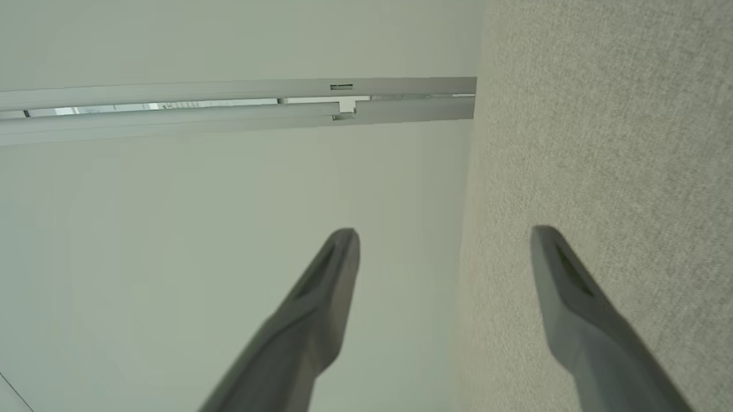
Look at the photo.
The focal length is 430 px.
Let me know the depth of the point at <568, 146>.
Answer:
8.4 inches
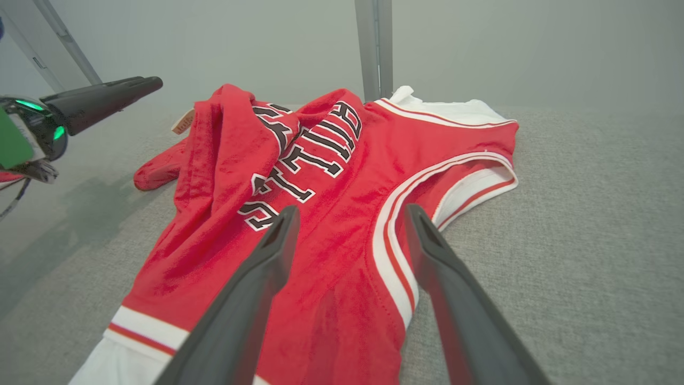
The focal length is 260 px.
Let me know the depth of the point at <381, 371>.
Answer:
4.4 inches
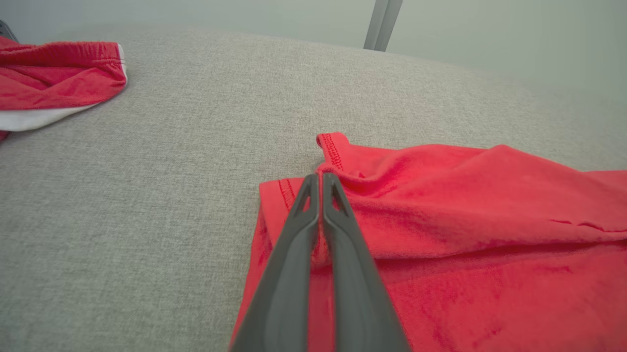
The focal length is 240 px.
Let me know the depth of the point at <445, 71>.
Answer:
12.6 inches
